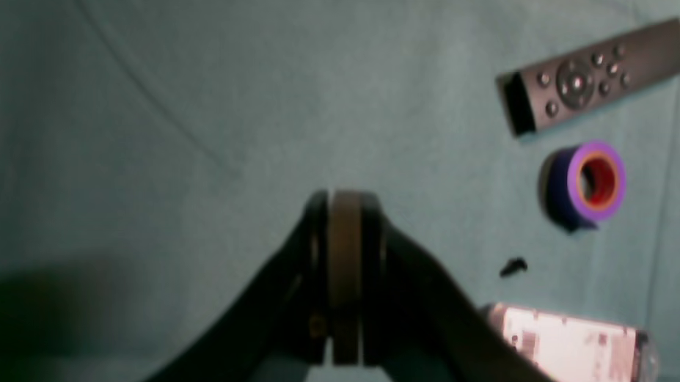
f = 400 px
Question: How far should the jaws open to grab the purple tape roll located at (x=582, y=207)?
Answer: 52 millimetres.

